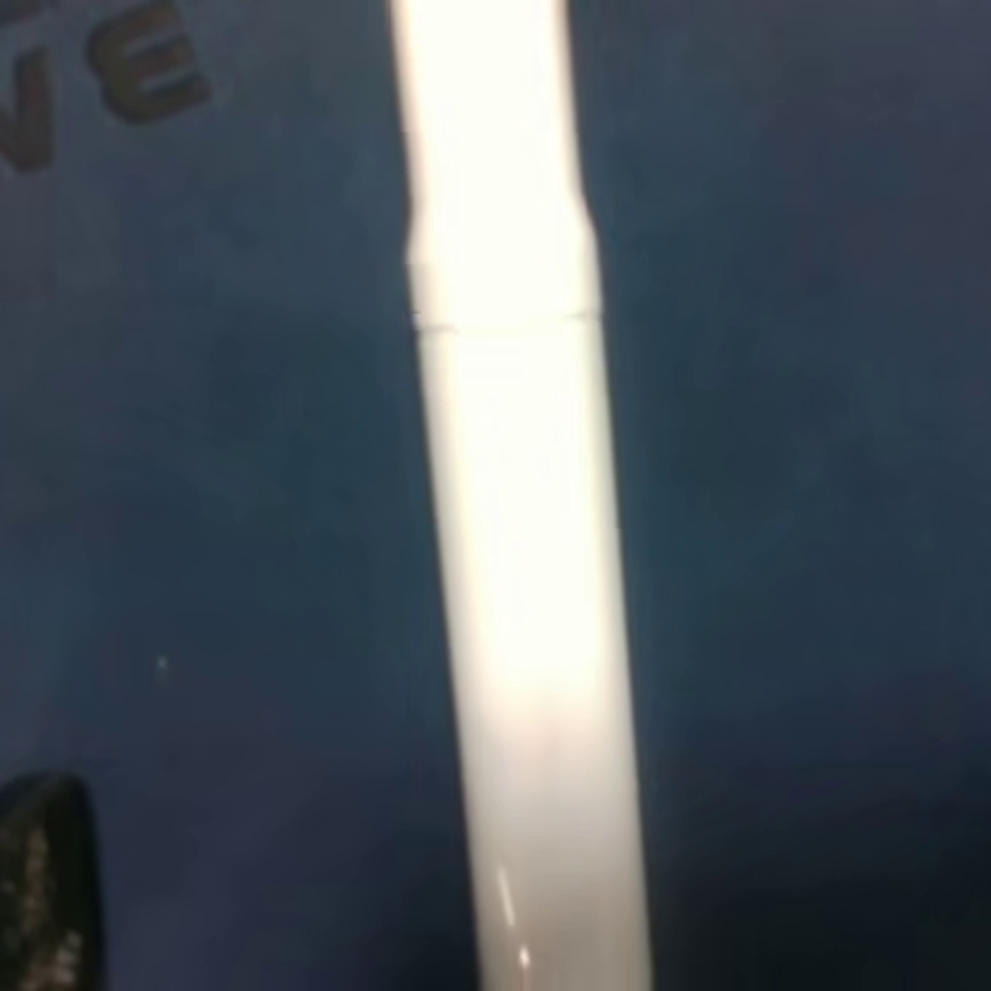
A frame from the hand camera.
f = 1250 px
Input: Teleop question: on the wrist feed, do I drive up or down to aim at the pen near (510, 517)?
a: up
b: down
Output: a
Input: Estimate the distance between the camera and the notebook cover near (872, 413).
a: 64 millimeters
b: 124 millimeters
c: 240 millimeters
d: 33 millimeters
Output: b
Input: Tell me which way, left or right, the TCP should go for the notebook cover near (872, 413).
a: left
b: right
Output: b
